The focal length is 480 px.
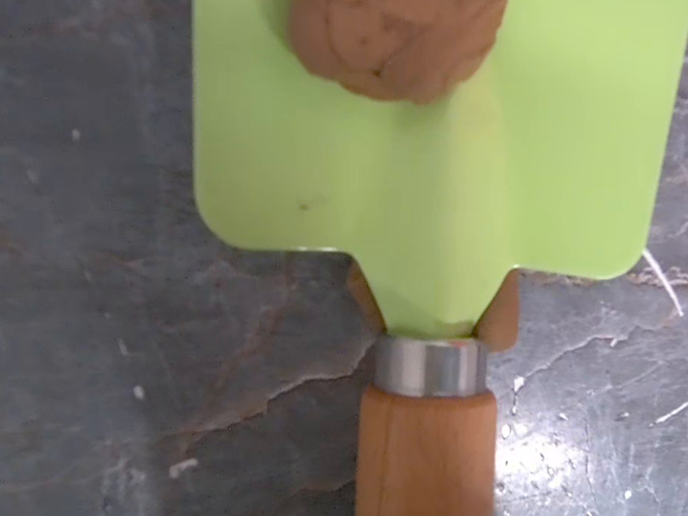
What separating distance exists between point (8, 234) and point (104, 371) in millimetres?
22

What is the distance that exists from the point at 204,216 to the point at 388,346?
33 millimetres

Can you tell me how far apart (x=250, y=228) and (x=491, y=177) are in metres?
0.038

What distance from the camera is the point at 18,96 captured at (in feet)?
0.248

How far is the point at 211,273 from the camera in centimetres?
8.1

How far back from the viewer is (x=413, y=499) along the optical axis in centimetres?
6.6

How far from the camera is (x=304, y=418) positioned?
86 mm

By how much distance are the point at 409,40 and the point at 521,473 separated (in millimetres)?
78

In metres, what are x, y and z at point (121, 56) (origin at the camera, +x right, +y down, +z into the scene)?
(-0.029, -0.025, 0.076)

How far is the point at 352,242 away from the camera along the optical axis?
0.077 meters

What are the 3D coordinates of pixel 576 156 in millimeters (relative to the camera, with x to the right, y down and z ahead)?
(39, -16, 76)

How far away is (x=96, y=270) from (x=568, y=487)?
0.313ft

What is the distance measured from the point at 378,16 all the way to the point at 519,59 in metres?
0.024

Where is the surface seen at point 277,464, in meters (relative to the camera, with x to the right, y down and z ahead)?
(-0.011, 0.034, 0.086)

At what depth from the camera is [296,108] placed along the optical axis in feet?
0.246

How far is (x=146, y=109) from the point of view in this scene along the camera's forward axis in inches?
3.03

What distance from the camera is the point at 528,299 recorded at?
0.284ft

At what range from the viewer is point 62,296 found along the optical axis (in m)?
0.080
